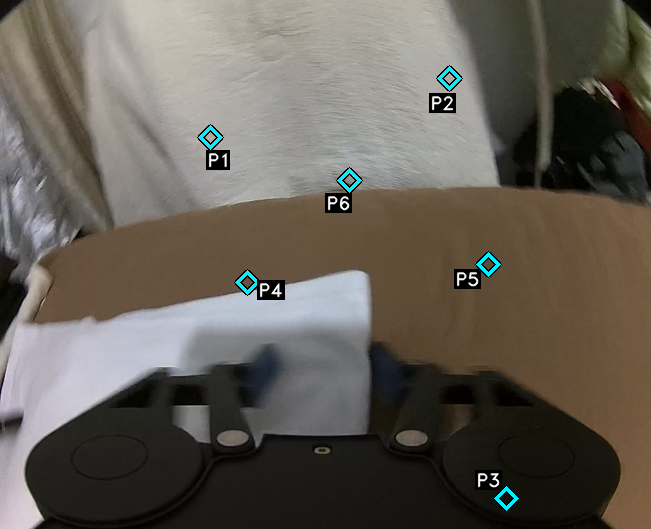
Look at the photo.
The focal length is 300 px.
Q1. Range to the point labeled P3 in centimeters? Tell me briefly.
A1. Its depth is about 3.7 cm.

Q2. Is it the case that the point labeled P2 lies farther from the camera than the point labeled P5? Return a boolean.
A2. true

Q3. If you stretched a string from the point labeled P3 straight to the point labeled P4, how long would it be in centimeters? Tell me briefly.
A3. roughly 19.3 cm

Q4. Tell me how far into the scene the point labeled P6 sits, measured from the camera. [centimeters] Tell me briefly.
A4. Close to 38.7 cm.

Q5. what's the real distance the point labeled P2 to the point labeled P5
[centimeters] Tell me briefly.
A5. 29.6 cm or so.

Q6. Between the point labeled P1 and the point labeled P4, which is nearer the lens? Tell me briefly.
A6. The point labeled P4 is nearer.

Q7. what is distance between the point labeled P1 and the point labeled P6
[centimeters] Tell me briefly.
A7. Best guess: 20.4 cm.

